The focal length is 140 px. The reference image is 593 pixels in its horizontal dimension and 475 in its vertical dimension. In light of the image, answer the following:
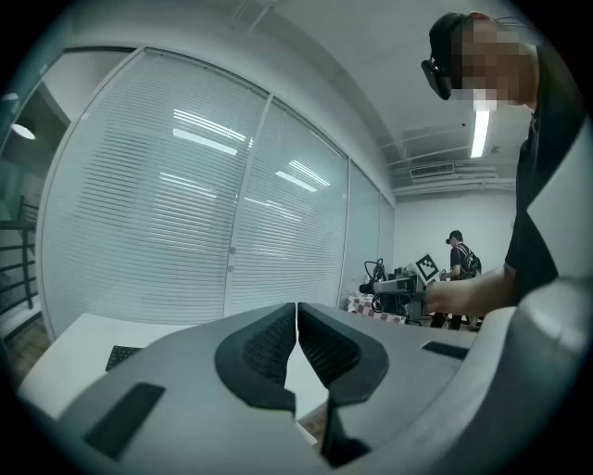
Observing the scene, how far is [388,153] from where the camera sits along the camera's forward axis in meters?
2.770

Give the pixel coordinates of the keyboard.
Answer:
(123, 354)

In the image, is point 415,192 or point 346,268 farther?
point 415,192

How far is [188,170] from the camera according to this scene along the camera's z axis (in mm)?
642

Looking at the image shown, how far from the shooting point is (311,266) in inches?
50.74

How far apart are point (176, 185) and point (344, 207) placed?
1.632 m

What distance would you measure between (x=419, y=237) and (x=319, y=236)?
339.8 cm

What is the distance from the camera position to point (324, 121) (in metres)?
1.390

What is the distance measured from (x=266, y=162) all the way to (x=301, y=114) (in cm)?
76.3

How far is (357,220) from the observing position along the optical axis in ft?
6.128

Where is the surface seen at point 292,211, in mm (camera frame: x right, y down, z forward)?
(-40, -206, 1132)

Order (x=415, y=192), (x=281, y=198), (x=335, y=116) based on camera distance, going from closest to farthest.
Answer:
(x=281, y=198)
(x=335, y=116)
(x=415, y=192)

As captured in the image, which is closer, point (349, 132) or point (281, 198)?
point (281, 198)

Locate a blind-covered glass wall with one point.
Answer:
[184, 214]

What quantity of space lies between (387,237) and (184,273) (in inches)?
141.65

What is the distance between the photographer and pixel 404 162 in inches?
111.10

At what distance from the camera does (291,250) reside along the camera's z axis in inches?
44.55

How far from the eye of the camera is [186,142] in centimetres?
61.1

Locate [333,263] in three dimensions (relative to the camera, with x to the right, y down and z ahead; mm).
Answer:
(398, 288, 1510)
